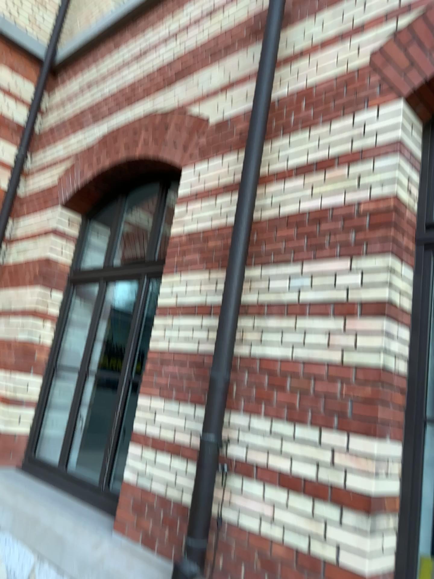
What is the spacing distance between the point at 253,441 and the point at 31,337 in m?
2.86

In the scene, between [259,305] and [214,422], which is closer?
[214,422]

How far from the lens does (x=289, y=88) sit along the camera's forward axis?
2873mm

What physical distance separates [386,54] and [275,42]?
87 centimetres

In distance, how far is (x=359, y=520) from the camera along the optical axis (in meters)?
1.86

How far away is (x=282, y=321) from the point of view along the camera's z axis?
94.7 inches

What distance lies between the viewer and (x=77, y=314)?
15.2 feet

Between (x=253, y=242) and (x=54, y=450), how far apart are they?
114 inches

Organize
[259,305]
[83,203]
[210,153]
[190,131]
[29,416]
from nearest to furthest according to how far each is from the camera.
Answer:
[259,305], [210,153], [190,131], [29,416], [83,203]

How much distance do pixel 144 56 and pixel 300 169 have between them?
8.64 feet

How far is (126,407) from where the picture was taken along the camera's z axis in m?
3.37

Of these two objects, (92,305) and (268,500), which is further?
(92,305)

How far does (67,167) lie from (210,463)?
3.51m

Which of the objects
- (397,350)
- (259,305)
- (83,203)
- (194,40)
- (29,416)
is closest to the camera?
(397,350)

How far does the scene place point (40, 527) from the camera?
3.20m

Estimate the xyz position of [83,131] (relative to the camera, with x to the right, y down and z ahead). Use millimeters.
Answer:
(-1380, -1583, 4980)

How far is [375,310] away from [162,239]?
206 centimetres

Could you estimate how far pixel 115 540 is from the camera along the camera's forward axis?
9.41 ft

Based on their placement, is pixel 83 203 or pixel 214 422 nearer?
pixel 214 422

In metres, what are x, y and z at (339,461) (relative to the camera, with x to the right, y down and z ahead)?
(0.51, 0.74, 1.98)

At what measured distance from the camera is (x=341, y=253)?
230 centimetres

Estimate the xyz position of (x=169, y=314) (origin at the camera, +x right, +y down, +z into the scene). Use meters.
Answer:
(-0.30, 0.20, 3.03)

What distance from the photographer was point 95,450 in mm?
4168
